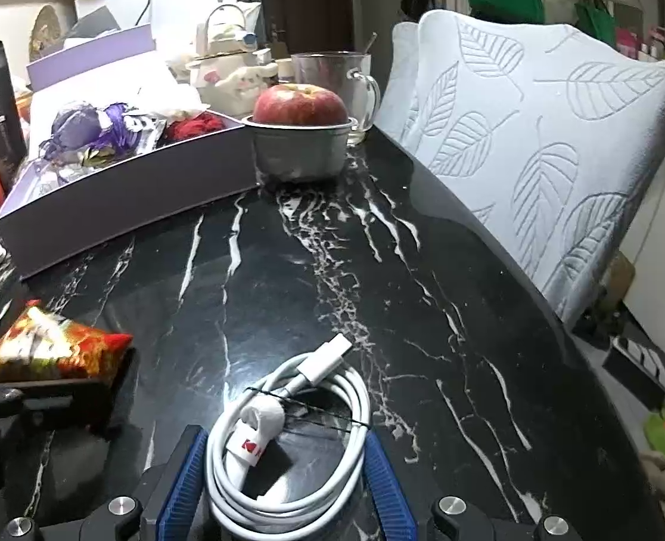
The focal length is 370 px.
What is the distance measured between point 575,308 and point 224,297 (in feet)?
1.084

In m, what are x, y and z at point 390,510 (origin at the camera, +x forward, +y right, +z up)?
(0.079, 0.017, -0.060)

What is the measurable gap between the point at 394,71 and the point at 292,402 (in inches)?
40.39

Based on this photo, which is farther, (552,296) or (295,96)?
(552,296)

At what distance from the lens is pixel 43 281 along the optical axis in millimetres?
216

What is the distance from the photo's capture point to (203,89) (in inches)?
16.76

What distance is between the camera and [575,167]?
307 millimetres

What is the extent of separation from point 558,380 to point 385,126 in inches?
34.97

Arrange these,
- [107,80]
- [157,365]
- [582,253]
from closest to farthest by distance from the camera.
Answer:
[157,365]
[582,253]
[107,80]

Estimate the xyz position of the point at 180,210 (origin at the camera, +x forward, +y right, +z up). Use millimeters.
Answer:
(281, -122, 52)

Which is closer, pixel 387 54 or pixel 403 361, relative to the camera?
pixel 403 361

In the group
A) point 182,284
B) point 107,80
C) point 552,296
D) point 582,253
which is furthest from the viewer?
point 107,80

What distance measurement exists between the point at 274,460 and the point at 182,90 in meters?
0.353

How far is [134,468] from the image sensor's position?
0.111 meters

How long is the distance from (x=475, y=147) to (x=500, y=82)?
0.103 metres

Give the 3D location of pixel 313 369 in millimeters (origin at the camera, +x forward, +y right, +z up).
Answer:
(132, -7, -36)

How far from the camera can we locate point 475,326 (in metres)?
0.176

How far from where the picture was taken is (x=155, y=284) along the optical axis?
0.672ft

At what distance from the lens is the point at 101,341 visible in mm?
137

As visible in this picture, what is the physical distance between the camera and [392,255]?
22.4 centimetres

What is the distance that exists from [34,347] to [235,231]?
0.517 ft

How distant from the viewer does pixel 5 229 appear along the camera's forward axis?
7.66 inches

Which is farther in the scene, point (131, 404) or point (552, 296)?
point (552, 296)
